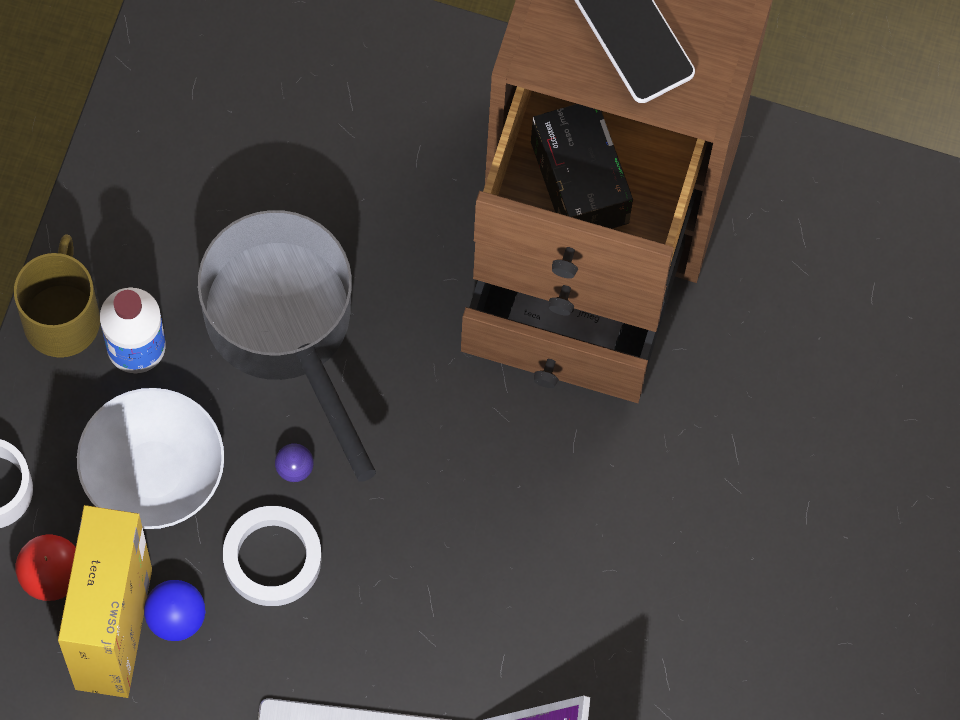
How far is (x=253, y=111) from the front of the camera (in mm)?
4344

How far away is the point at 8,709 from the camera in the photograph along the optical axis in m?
4.121

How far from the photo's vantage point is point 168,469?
13.796ft

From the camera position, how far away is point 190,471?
4.204 metres

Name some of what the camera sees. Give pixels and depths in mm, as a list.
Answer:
- ball [174, 610]: 4091 mm

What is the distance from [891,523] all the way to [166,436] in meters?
0.811

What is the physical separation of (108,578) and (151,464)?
0.963ft

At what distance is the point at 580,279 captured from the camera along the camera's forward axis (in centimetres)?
402.0

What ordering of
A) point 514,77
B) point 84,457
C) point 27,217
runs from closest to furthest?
point 514,77
point 84,457
point 27,217

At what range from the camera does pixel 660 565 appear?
4187 mm

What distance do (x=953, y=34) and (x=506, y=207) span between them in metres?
1.587

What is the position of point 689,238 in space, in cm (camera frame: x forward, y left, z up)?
(429.1, -23.7, 13.8)

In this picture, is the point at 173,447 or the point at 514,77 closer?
the point at 514,77

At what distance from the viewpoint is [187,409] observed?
4.196 metres

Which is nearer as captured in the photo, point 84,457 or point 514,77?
point 514,77

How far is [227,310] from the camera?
13.991 feet

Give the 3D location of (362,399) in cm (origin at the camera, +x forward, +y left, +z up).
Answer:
(423.9, 13.1, -4.4)

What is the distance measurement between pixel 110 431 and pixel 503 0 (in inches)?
51.71
